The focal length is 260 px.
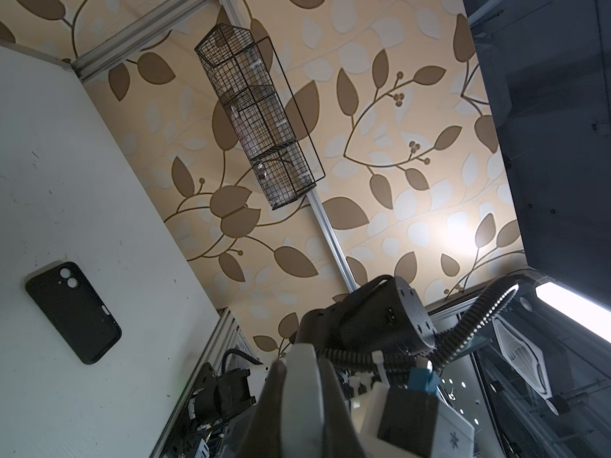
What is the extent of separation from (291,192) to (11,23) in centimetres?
61.3

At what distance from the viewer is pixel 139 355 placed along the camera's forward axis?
1.569 ft

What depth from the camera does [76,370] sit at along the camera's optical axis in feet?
1.227

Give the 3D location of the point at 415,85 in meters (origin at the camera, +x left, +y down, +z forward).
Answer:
(-0.290, -0.354, 0.676)

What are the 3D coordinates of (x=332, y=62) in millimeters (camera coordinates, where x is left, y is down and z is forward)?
(-70, -404, 664)

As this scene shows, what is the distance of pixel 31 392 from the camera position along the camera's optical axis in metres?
0.319

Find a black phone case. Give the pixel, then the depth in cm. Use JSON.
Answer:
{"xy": [72, 313], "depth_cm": 39.5}

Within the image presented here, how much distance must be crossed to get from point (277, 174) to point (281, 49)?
0.304 meters

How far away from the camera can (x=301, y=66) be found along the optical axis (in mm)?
664

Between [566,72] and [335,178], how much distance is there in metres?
3.029

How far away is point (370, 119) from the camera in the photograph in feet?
2.290

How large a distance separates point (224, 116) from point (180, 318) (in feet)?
1.666

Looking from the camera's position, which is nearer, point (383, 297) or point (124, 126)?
point (383, 297)

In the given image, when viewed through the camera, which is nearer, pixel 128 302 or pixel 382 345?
pixel 382 345

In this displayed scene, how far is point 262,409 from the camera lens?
2.66 inches

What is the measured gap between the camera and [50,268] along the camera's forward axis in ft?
1.291

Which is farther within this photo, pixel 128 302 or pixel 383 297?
pixel 128 302

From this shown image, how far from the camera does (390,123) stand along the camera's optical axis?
700 millimetres
